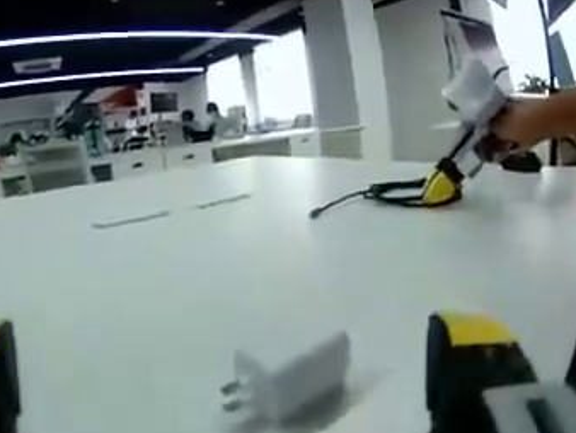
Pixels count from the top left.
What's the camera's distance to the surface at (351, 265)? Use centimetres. 33.1
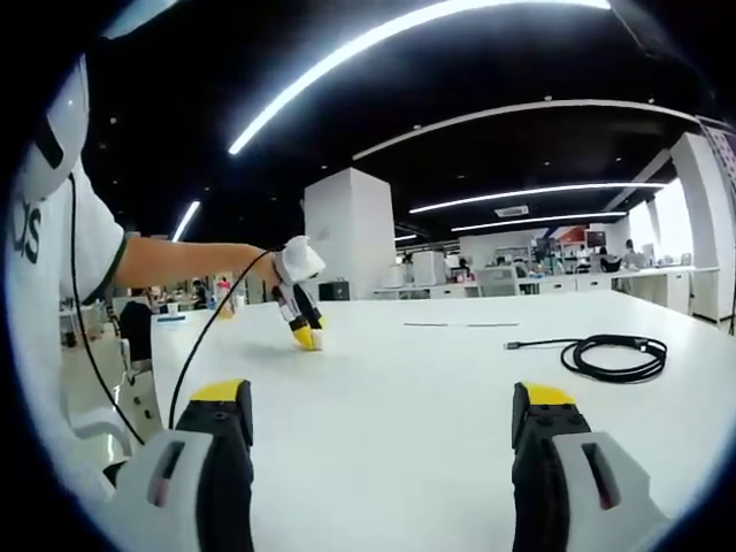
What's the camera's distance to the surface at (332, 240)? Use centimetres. 356.5
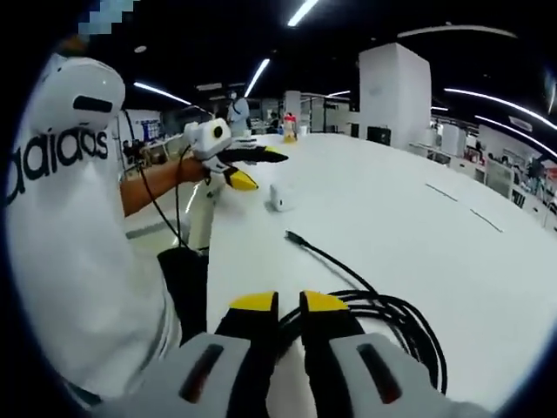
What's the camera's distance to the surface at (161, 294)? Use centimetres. 23.8
